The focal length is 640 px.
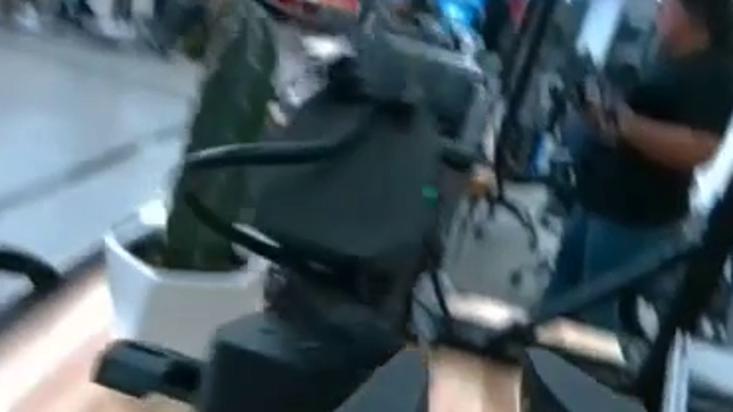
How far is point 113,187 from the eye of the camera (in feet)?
11.324

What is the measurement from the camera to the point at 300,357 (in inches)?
9.23

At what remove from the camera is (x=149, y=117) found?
469.7cm

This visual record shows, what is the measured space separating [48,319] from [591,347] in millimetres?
701

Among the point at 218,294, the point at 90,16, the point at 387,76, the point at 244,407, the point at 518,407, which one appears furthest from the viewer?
the point at 90,16

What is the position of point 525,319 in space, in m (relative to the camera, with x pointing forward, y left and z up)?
(0.853, -0.219, -0.156)

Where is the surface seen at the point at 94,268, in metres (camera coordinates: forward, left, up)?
(0.821, 0.335, -0.079)

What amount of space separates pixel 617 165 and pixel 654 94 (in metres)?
0.230

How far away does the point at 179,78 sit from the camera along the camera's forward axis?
18.898 feet

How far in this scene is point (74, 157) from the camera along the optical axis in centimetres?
370.6

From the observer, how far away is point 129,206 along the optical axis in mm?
3283

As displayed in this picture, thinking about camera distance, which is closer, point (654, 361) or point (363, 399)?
point (363, 399)

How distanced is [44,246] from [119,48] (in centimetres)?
390.7

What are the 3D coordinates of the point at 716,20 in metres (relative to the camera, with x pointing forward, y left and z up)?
(1.823, -1.014, 0.538)

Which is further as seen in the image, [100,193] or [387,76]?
[100,193]

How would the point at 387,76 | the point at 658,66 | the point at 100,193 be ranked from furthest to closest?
the point at 100,193
the point at 658,66
the point at 387,76

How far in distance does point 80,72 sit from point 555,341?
17.485ft

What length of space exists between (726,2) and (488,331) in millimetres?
1503

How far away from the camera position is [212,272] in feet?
2.005

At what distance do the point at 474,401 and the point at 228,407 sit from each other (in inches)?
21.71

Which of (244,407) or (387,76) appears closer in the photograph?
(244,407)

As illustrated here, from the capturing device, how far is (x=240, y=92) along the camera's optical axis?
55.3cm

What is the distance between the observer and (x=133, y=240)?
622mm
